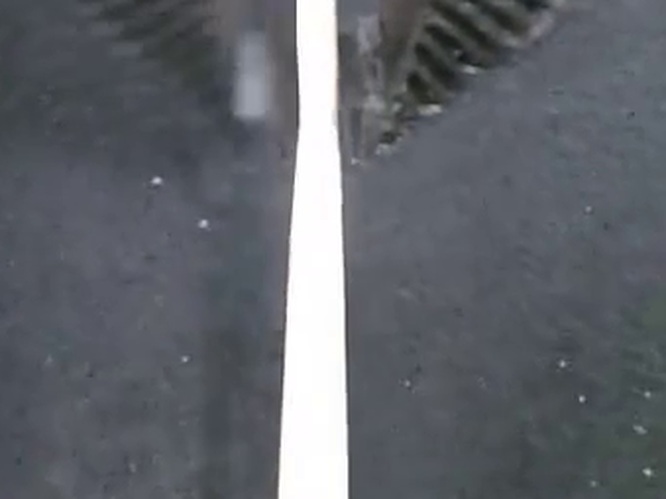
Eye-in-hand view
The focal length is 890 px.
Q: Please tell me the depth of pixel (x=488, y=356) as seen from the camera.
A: Its depth is about 13.9 centimetres.
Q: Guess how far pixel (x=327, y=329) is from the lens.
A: Estimated at 14.1 centimetres.
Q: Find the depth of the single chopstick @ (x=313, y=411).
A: Its depth is about 13.6 centimetres.
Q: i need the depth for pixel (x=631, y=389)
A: Around 13.8 centimetres.
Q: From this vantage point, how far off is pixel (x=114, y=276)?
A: Around 14.4 centimetres.
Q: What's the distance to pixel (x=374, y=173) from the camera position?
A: About 15.0 centimetres.
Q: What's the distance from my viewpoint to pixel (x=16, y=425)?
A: 13.5 centimetres or so.
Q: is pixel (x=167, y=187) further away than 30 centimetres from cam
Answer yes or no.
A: no
